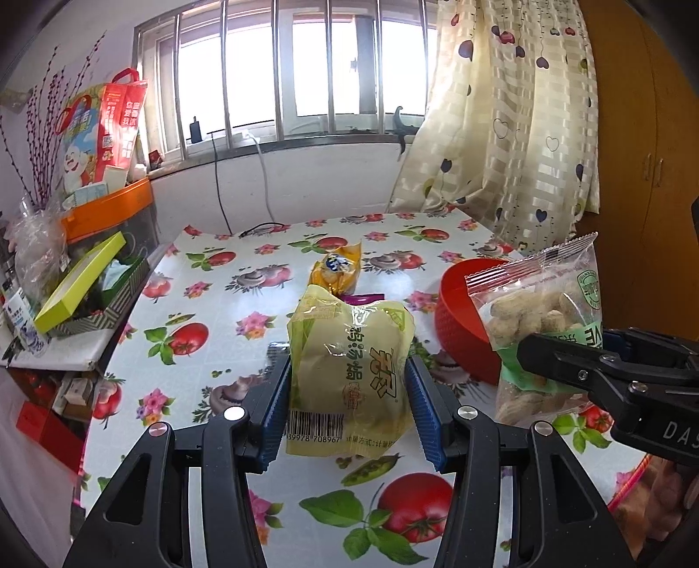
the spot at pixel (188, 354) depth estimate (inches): 12.2
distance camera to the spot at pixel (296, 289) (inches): 16.8
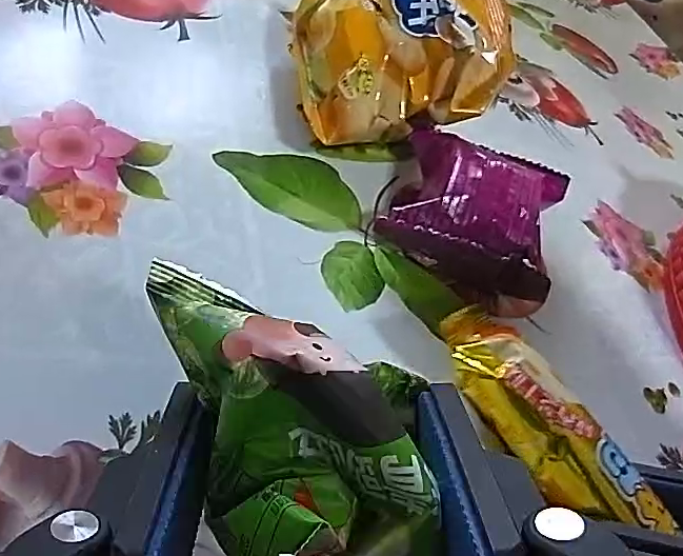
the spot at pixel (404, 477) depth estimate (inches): 3.7
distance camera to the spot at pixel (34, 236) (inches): 6.1
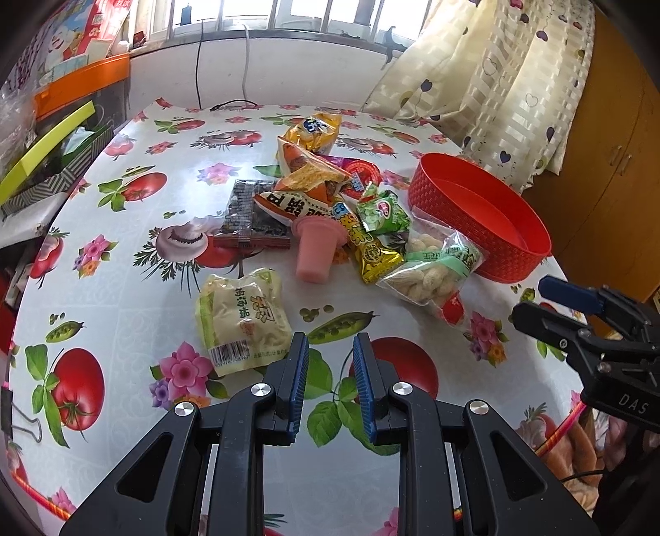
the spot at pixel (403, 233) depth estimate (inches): 10.3
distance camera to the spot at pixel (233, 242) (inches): 8.1
